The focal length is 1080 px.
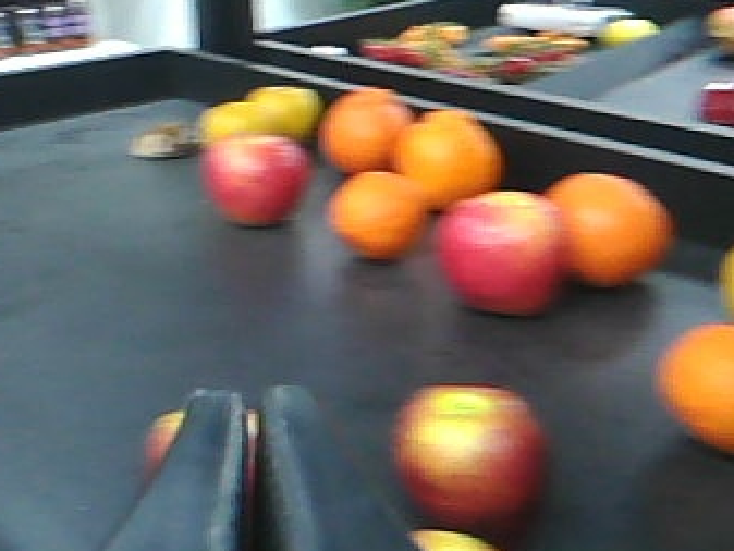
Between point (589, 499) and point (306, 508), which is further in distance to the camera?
point (589, 499)

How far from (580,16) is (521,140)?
2.455 feet

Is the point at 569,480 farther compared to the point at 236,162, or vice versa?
the point at 236,162

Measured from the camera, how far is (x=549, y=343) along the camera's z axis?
0.803 metres

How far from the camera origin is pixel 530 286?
81.5cm

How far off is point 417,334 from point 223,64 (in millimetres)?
722

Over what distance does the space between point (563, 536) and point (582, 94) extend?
96.3 cm

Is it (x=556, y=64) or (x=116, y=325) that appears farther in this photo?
(x=556, y=64)

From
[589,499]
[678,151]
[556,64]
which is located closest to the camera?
[589,499]

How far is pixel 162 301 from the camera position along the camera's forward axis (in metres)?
0.862

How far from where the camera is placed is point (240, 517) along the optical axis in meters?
0.095

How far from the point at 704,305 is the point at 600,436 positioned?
23.0 cm

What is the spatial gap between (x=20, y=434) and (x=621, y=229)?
0.472m

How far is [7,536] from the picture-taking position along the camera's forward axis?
46.8 centimetres

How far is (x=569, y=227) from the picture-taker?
0.859 meters

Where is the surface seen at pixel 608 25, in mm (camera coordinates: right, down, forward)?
(389, -408, 1785)

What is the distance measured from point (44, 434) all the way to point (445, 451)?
0.901 ft

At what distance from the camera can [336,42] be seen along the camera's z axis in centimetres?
170.1

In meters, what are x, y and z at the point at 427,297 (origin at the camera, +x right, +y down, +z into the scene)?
(0.048, 0.018, 0.878)

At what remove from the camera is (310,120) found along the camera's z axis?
49.29 inches

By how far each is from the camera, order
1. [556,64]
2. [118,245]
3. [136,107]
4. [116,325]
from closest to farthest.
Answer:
[116,325] → [118,245] → [136,107] → [556,64]

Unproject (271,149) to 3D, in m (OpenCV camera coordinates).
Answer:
(-0.089, -0.118, 0.999)

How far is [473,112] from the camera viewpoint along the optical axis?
3.769 feet
